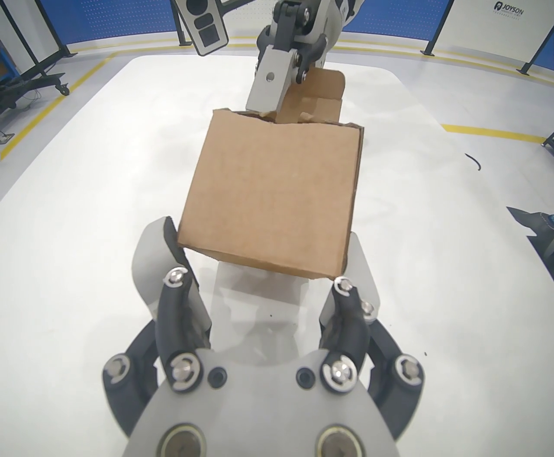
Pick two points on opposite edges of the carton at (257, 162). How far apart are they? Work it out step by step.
True size ≈ 8.4 cm
Opposite edges: (200, 152), (357, 181)
Size in pixels = √((357 - 200)² + (181 - 152)²) = 160 px
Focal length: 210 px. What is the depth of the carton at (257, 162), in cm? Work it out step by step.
Distance = focal length · true size / size in pixels = 210 · 8.4 / 160 = 11.0 cm
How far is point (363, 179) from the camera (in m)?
0.242
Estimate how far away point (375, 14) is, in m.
2.130
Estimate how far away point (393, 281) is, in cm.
17.1
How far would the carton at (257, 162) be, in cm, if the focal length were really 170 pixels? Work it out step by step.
Distance = focal length · true size / size in pixels = 170 · 8.4 / 160 = 8.9 cm
